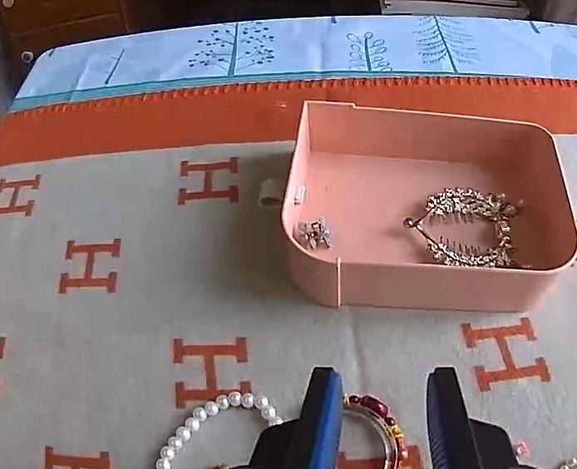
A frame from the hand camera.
Which of point (156, 457) and the blanket @ (82, 350) is at the greater distance from the camera? the blanket @ (82, 350)
Checking: how far is point (430, 365) from my camera right now? 28.2 cm
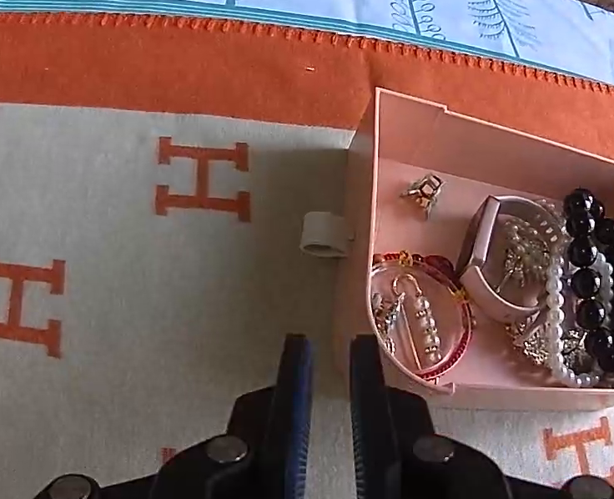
Which of the pink tray @ (522, 395) and the grey blanket @ (80, 219) is at the greater distance from the camera? the grey blanket
Checking: how far is point (596, 180) from my camera right now? 25.7 cm
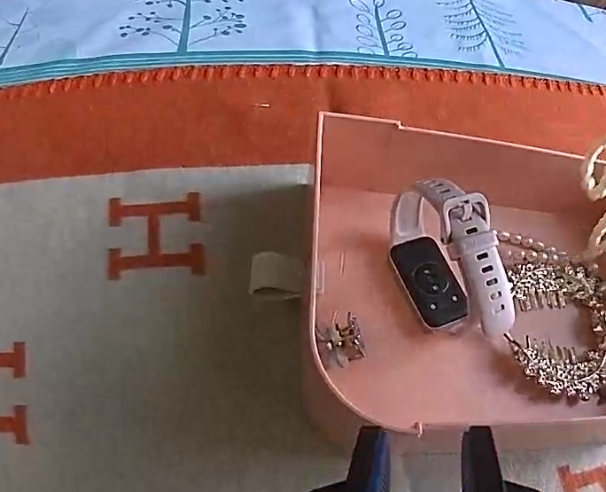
Which of the pink tray @ (356, 153) and point (112, 375) is at the greater distance from the camera? the pink tray @ (356, 153)
Checking: how far is point (501, 228) from my camera right now? 26.4 cm
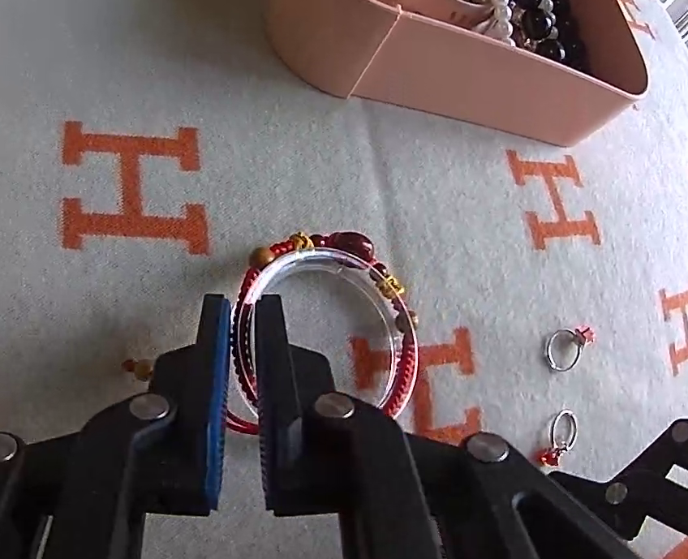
Which of point (609, 156) and point (44, 122) is at the greater distance from the camera? point (609, 156)
Checking: how far is the pink tray @ (427, 67) from my camera right now? 16.6 cm
